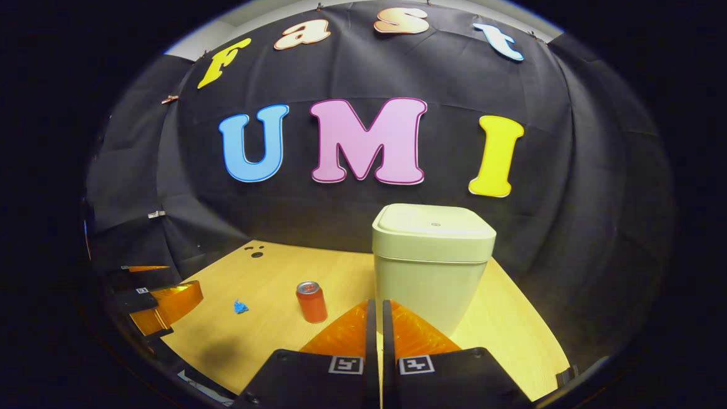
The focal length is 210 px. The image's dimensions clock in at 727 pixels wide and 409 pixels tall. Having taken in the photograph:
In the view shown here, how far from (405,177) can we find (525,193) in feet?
1.437

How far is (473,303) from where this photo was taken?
0.403 metres

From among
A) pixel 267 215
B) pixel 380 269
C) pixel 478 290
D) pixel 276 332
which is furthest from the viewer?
pixel 267 215

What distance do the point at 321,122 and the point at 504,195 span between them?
2.121ft

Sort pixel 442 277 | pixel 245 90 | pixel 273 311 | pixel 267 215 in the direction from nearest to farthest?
1. pixel 442 277
2. pixel 273 311
3. pixel 245 90
4. pixel 267 215

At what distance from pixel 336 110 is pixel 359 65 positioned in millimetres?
191

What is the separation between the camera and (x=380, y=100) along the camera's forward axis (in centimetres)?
51.3

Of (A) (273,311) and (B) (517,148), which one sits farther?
(B) (517,148)

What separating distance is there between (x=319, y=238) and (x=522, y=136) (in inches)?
33.87

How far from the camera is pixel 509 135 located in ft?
1.524

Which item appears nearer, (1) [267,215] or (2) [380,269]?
(2) [380,269]

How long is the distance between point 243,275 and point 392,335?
0.691m

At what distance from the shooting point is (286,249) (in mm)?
834

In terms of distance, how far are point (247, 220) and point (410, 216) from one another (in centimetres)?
76.1

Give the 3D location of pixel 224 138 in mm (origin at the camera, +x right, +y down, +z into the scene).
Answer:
(-521, -288, 581)

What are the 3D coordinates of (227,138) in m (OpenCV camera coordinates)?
(-0.505, -0.287, 0.578)

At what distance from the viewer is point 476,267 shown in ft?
0.790

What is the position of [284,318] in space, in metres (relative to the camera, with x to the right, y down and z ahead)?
(-0.200, 0.310, 0.391)

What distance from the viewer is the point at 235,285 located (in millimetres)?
511

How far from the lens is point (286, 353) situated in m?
0.060

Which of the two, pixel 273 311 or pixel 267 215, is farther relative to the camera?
pixel 267 215

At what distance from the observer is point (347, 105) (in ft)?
1.742

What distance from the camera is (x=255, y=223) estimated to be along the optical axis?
808mm
